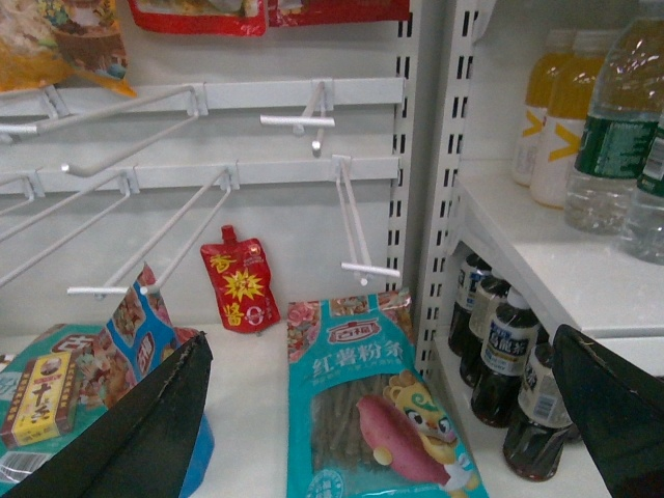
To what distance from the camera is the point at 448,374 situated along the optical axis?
66.7cm

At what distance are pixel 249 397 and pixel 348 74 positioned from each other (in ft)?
1.434

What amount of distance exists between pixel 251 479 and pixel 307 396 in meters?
0.113

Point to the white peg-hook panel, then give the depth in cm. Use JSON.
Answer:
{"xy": [208, 93], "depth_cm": 48.6}

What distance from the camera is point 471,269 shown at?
0.619m

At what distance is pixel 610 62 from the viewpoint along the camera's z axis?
0.367m

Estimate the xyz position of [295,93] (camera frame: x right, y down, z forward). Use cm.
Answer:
(-5.6, -20.0, 49.8)

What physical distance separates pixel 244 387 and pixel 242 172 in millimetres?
290

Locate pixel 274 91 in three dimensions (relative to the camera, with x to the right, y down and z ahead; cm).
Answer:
(-8.0, -20.2, 49.5)

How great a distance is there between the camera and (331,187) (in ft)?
1.955

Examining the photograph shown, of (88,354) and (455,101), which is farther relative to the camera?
(455,101)

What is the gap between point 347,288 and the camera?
689mm

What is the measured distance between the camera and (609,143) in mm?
381

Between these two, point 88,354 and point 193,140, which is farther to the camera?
point 193,140

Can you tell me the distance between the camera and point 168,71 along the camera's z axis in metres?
0.490

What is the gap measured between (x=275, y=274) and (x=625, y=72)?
49.8cm

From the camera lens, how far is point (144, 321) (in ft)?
1.303

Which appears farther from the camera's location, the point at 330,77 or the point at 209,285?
the point at 209,285
